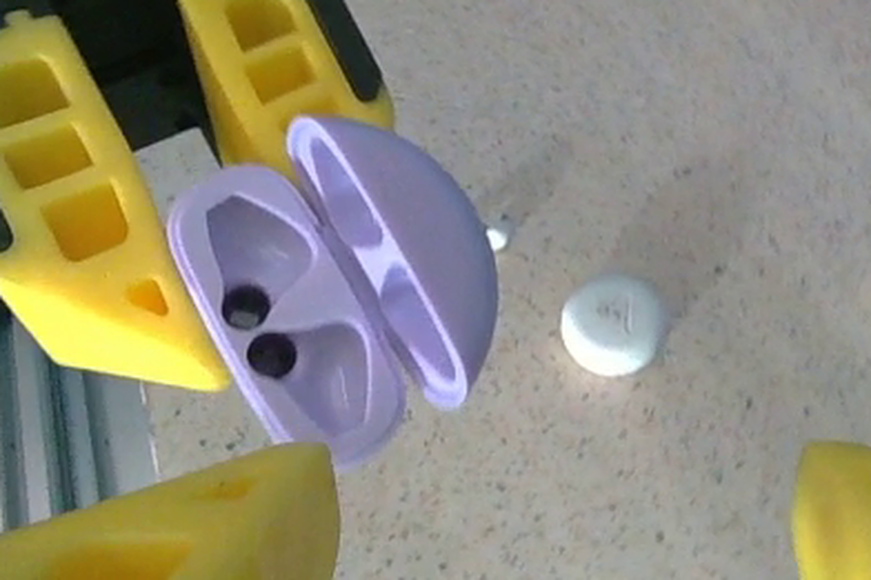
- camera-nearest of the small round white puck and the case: the case
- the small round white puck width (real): 4.8 centimetres
